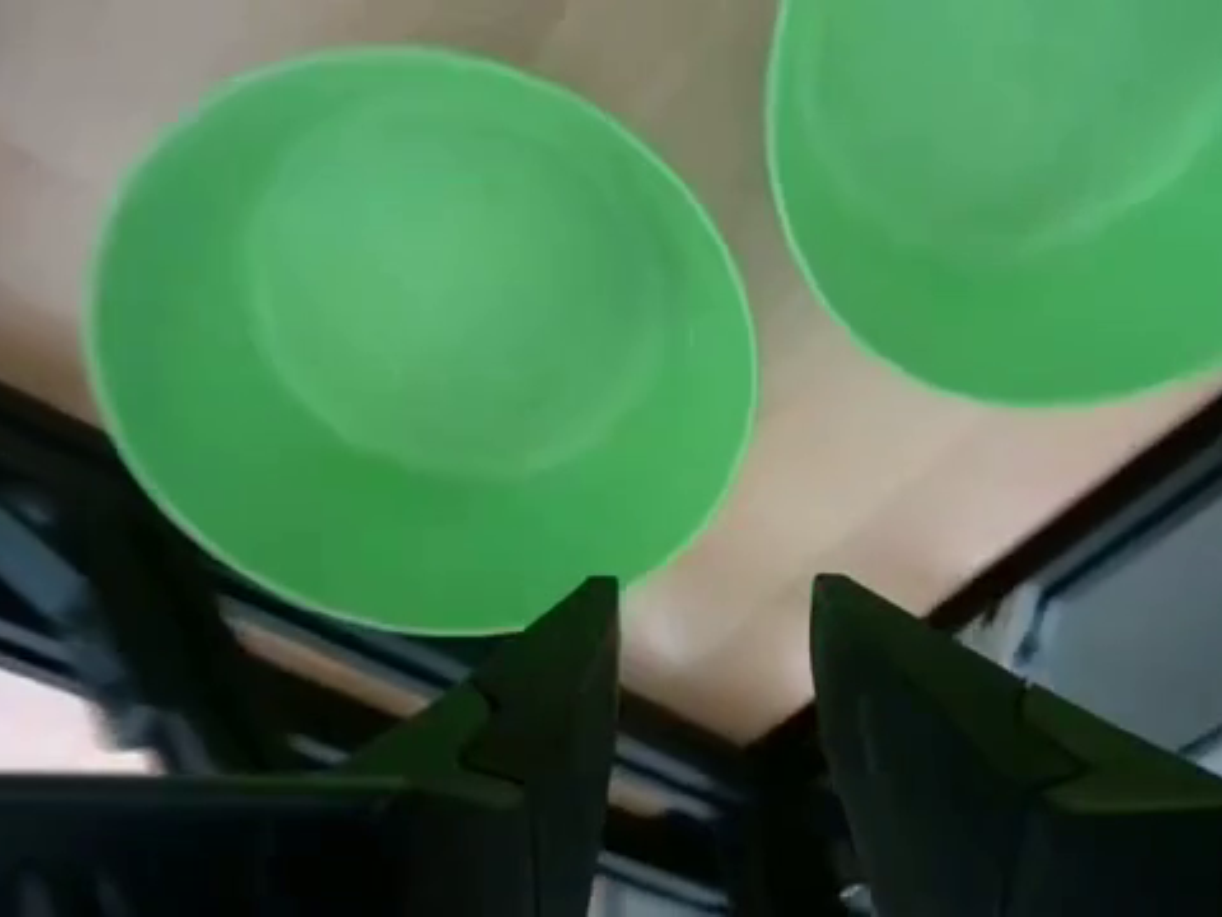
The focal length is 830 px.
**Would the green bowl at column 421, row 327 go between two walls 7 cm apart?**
no

